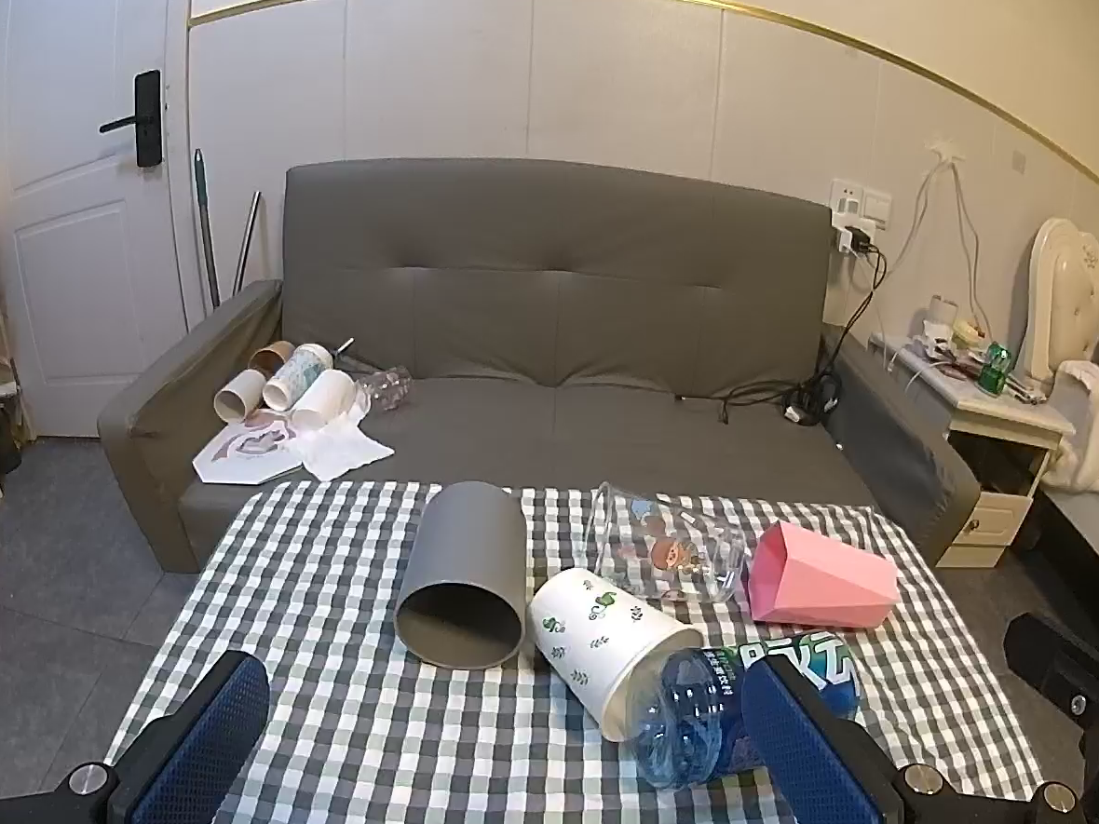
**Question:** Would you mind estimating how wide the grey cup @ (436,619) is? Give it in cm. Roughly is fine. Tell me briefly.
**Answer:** About 7 centimetres across.

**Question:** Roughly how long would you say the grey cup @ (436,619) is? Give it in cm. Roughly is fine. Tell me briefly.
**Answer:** Approximately 11 centimetres.

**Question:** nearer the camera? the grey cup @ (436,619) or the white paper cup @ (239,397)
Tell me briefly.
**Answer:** Looks like the grey cup.

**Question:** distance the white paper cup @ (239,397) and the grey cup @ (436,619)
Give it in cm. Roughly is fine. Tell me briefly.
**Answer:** 80 centimetres or so.

